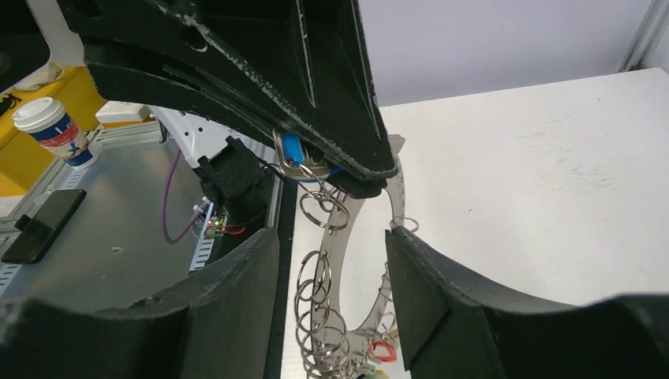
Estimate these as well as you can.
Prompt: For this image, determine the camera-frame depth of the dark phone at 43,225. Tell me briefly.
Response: Maybe 64.3 centimetres.

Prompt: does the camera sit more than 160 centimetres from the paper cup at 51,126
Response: No.

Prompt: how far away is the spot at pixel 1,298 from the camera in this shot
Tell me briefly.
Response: 55.2 centimetres from the camera.

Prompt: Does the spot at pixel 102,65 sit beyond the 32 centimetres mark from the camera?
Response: No.

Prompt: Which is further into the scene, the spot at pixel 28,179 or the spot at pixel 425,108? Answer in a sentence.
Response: The spot at pixel 28,179, it's more distant.

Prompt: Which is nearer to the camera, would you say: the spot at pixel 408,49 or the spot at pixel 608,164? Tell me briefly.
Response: Looks like the spot at pixel 608,164.

